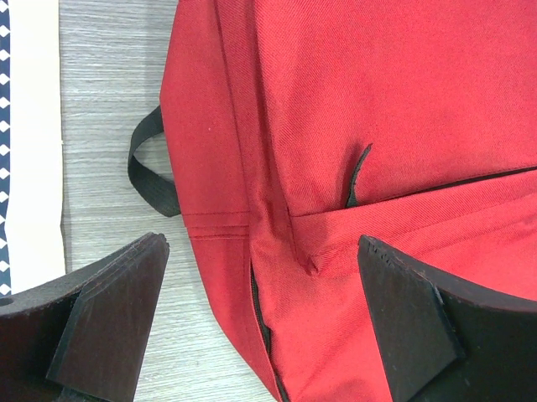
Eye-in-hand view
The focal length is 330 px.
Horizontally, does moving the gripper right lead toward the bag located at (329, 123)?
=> yes
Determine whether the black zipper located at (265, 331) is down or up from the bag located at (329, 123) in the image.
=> down
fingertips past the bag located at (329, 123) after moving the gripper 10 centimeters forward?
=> yes
